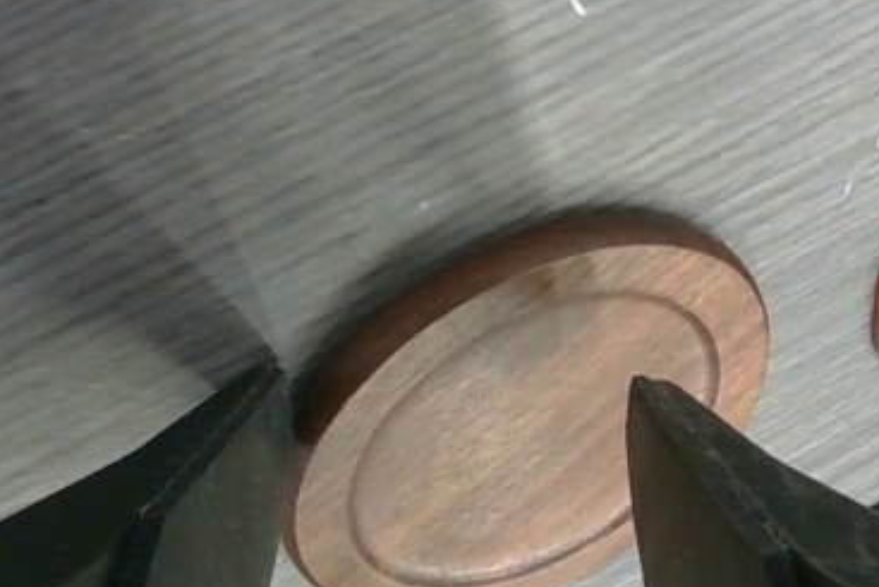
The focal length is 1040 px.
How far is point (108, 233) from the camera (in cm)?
12.5
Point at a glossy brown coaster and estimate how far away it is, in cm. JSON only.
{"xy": [461, 497], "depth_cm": 17.5}
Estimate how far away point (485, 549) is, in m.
0.186
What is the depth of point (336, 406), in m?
0.150
